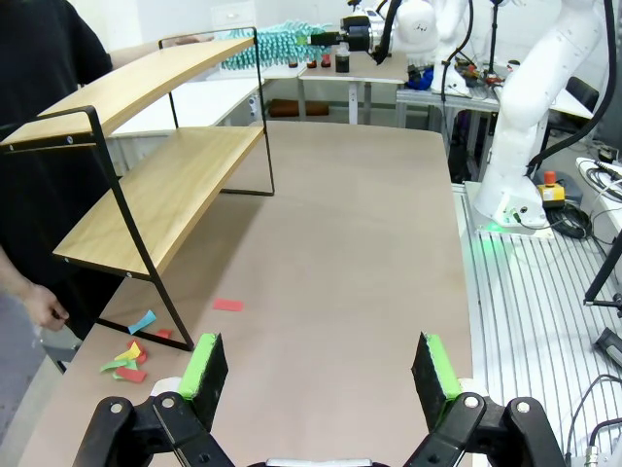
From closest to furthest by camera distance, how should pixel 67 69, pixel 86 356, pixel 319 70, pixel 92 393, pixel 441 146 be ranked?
pixel 92 393
pixel 86 356
pixel 67 69
pixel 441 146
pixel 319 70

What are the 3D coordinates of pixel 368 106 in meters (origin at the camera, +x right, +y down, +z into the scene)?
(0.468, -1.151, 2.889)

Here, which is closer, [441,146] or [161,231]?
[161,231]

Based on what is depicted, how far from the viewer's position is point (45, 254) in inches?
21.77

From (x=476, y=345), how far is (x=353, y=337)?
0.972ft

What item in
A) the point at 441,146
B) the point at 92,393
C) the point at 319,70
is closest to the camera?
the point at 92,393

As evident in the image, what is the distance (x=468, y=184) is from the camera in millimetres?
1011

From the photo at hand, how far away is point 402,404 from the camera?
40.8cm

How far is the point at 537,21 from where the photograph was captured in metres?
2.270

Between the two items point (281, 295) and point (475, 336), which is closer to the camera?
point (281, 295)

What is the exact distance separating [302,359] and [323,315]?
0.262 feet

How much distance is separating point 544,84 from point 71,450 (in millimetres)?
1058

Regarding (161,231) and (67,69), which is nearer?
(161,231)

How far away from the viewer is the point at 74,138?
260 millimetres

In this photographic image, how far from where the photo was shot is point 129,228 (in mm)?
325

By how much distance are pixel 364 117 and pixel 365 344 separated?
2918 mm

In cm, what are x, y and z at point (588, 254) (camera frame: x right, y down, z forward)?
(75.4, 4.1, 76.6)

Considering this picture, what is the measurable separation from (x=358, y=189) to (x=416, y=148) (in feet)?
0.882

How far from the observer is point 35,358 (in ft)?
3.997

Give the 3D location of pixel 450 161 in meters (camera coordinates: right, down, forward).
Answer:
(0.899, -0.521, 2.187)

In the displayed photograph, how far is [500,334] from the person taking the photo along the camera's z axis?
62.7cm

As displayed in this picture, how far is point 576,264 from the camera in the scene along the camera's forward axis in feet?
2.443

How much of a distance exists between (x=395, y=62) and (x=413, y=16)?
154.3cm
